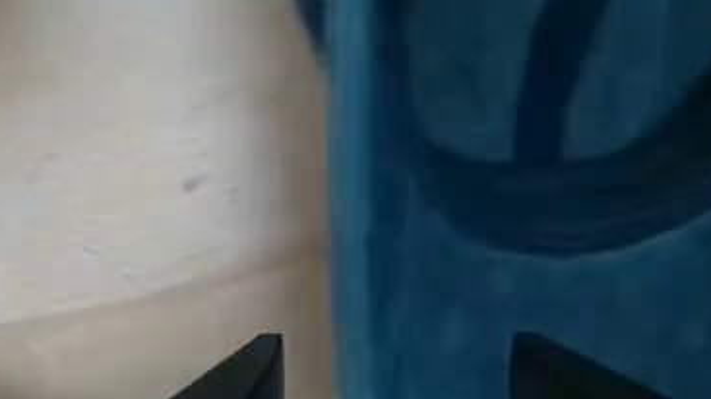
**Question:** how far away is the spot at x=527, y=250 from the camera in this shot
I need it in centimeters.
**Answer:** 16.9 cm

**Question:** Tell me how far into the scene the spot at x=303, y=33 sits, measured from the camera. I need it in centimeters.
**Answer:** 17.9 cm

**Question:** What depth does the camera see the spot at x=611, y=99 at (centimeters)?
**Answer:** 18.2 cm

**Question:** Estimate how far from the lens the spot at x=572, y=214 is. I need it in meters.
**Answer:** 0.173 m

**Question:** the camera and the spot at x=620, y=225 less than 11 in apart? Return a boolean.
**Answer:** True

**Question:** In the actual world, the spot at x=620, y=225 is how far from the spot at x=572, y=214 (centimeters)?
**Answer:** 1.3 cm

